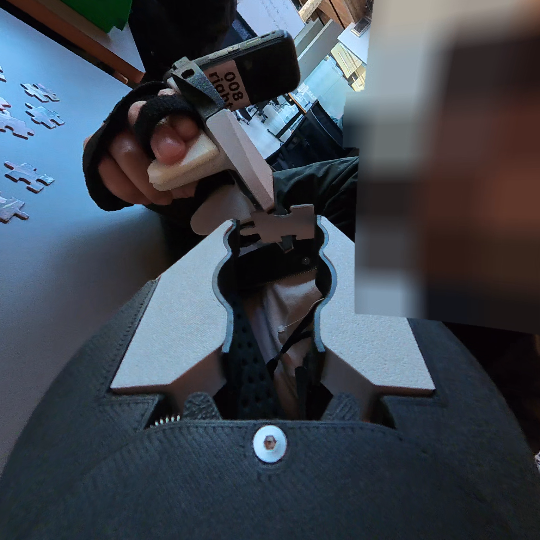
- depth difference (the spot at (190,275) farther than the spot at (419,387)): 1.3 inches.
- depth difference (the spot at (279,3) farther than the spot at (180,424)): 122.3 inches.
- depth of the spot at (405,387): 2.5 inches.
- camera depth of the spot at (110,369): 2.8 inches.
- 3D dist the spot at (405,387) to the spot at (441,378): 0.4 inches.
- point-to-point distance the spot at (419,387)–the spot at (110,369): 2.8 inches.
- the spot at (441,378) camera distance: 2.6 inches.
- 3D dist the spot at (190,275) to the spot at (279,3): 175.7 inches.
